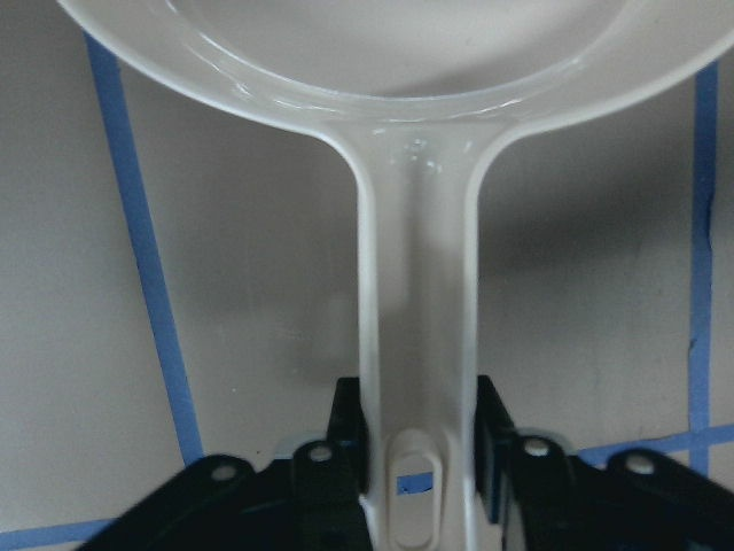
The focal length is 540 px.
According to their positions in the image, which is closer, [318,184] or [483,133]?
[483,133]

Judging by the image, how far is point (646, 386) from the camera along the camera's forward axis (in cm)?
25.1

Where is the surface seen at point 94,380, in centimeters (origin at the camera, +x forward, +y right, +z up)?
(23.3, -12.3, -4.6)

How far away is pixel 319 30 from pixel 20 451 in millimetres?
222

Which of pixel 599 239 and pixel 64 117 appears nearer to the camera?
pixel 64 117

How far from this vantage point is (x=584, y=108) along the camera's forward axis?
0.477 ft

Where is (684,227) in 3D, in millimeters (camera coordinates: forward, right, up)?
(235, 135, 20)

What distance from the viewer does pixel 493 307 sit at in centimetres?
23.7

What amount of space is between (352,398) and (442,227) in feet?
0.171

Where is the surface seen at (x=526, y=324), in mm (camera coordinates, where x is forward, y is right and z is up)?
(240, 67, -22)

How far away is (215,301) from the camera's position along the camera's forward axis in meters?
0.228

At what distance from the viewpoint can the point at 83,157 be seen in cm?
21.2

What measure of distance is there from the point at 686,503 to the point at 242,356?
18.2 centimetres

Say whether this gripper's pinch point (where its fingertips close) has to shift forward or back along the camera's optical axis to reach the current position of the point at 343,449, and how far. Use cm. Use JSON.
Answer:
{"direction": "back", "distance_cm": 4.6}

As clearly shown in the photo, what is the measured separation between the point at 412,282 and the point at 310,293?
0.293 feet

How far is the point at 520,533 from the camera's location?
0.298 feet

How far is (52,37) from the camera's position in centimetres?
20.1

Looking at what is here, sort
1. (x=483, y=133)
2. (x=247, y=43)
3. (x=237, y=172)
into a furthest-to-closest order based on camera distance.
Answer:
(x=237, y=172) > (x=247, y=43) > (x=483, y=133)

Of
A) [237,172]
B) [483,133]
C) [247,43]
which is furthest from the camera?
[237,172]

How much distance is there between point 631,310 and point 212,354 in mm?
188

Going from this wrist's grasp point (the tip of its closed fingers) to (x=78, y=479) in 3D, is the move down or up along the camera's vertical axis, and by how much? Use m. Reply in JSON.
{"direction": "down", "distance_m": 0.055}

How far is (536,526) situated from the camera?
0.266 ft

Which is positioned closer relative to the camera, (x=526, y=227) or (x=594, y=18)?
(x=594, y=18)

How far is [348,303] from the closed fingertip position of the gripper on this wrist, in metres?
0.081

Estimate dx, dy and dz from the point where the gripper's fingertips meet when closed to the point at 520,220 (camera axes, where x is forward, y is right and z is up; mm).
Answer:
(70, 50, 61)

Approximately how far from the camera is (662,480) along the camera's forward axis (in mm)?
98

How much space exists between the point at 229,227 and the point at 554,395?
0.164 metres
